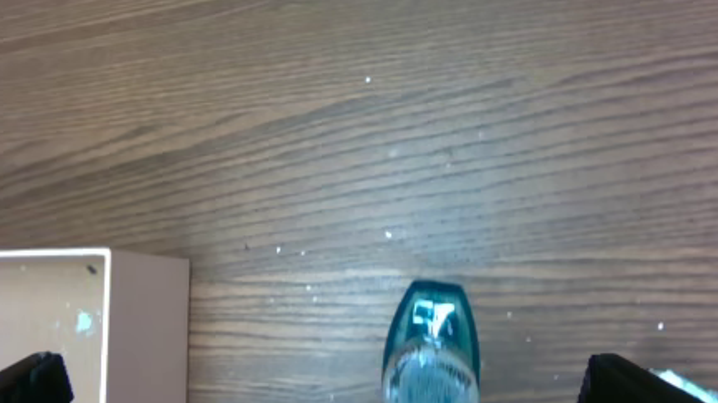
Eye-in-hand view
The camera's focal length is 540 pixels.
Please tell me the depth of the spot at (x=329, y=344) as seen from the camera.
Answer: Approximately 35.4 centimeters.
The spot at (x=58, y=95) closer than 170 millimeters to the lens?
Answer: no
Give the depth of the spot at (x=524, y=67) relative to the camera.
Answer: That's 36.6 centimeters.
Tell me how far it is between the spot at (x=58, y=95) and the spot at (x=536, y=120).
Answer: It comes to 36.2 centimeters.
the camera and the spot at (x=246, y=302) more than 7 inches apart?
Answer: yes
